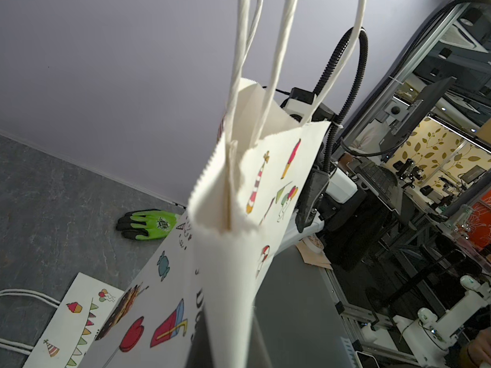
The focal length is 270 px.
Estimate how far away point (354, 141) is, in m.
0.86
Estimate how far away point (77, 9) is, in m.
0.63
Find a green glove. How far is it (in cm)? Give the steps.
Pixel: (141, 225)
Edge pixels: (145, 209), (148, 239)
Size in the image = √((148 − 145)² + (239 − 209)²) = 30 px
Physical size ≈ 7.6 cm
Distance from the camera = focal length × physical size / size in the image = 270 × 7.6 / 30 = 68.4 cm
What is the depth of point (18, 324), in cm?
43.7
